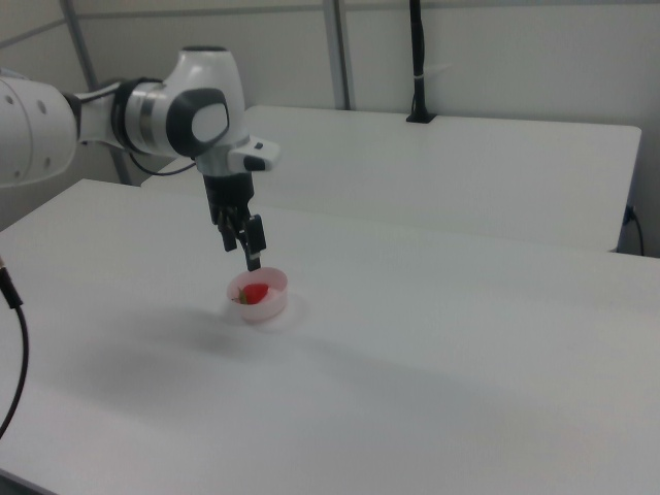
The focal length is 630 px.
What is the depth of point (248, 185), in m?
0.973
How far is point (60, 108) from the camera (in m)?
0.647
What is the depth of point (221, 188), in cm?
95.5
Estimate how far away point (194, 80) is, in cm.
83.9
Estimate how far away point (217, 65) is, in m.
0.863
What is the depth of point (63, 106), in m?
0.653
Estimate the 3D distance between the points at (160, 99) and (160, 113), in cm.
2.1
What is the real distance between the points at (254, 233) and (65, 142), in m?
0.364
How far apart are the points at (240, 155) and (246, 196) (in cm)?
7.8
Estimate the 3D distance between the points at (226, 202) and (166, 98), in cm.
20.4
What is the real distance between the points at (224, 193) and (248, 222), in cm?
5.7
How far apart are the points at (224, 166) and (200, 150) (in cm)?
7.5
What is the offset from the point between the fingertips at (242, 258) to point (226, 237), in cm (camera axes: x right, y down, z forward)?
-3.1, -3.5, 1.6
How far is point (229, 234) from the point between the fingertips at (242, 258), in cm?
5.1
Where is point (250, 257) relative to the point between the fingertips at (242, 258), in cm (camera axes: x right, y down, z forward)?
1.9, -0.3, -5.2
